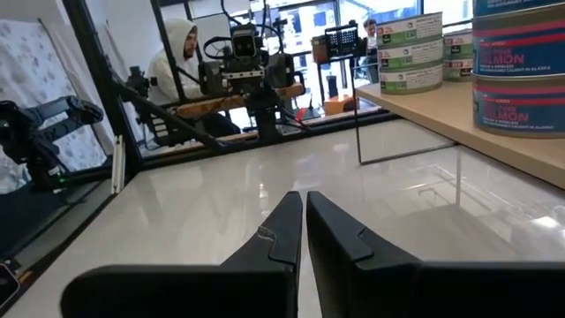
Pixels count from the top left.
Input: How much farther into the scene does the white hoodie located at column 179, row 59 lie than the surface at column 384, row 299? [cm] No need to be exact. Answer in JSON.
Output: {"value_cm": 220}
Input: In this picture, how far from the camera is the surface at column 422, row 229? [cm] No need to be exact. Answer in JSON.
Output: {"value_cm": 34}
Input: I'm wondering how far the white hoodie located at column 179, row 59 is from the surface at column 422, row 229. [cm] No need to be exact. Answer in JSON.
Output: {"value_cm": 231}
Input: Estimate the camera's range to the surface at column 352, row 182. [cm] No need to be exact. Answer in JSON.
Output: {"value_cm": 48}
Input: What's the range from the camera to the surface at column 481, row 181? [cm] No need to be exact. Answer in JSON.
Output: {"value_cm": 41}
